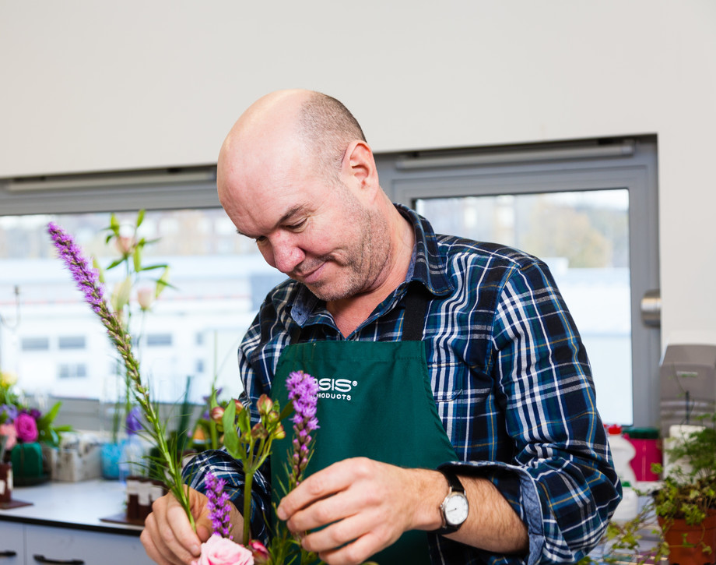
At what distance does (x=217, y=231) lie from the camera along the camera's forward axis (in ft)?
9.91

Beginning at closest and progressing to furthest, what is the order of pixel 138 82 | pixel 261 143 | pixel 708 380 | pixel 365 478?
1. pixel 365 478
2. pixel 261 143
3. pixel 708 380
4. pixel 138 82

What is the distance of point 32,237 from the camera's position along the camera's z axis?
3377 millimetres

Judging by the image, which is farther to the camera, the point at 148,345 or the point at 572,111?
the point at 148,345

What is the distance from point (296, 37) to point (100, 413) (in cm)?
166

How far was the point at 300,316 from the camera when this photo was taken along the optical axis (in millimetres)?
1337

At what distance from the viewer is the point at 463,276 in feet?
3.96

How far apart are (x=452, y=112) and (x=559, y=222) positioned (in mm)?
498

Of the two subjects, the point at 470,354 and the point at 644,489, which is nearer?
the point at 470,354

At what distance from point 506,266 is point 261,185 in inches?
15.1

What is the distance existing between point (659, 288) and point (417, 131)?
0.88 m

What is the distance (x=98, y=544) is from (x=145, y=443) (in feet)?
1.63

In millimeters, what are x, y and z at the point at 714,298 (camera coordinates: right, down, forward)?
(988, 45, 2141)

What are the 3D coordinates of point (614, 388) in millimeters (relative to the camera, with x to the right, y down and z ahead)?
(807, 333, 2428)

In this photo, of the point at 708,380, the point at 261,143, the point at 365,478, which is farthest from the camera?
the point at 708,380

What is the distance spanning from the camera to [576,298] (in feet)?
8.12

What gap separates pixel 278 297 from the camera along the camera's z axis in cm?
145

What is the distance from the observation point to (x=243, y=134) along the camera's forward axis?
112 centimetres

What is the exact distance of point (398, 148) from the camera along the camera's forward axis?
2484 mm

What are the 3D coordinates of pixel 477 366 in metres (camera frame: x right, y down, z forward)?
(0.18, 0.13, 1.15)

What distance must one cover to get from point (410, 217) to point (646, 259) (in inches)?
49.5

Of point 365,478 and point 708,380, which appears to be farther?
point 708,380

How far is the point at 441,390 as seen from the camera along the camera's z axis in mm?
1165
